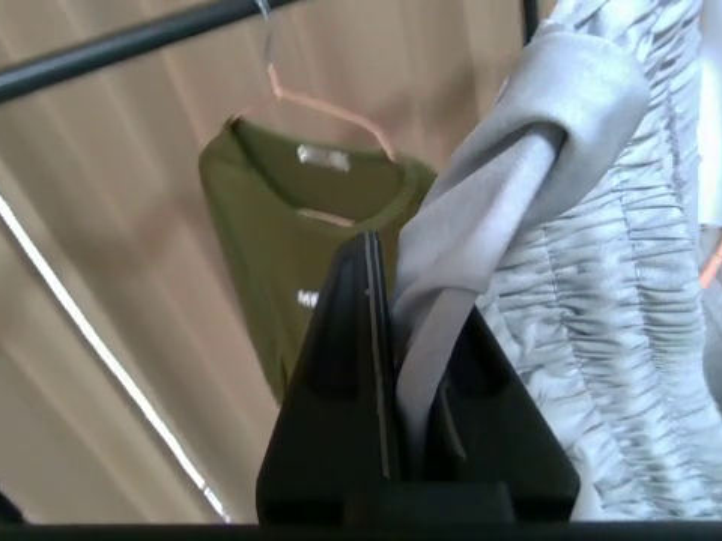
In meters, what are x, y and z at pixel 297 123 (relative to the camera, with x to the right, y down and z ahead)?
(-0.098, -0.226, 0.754)

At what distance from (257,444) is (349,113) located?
2.171ft

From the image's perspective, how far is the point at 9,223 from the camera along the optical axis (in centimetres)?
61.0

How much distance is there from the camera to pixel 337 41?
722 millimetres

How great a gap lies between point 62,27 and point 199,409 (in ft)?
2.051

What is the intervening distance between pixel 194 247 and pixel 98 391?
280 millimetres

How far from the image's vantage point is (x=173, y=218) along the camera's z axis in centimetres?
71.6

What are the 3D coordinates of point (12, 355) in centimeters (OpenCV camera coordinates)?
(-50.0, 12.2, 68.9)

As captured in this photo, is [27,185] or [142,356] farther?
[142,356]

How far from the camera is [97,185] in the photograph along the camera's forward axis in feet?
2.143

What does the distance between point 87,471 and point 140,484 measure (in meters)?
0.099

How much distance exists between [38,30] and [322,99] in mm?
371

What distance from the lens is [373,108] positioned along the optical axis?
0.787 meters

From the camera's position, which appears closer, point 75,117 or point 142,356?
point 75,117

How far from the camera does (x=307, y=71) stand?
2.375 feet

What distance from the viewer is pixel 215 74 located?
2.178 feet

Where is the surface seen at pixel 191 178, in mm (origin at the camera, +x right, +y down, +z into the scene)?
(-245, -135, 706)

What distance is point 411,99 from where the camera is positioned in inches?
31.90

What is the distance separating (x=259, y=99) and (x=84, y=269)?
0.346 metres

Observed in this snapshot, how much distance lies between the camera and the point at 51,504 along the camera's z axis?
2.589 feet
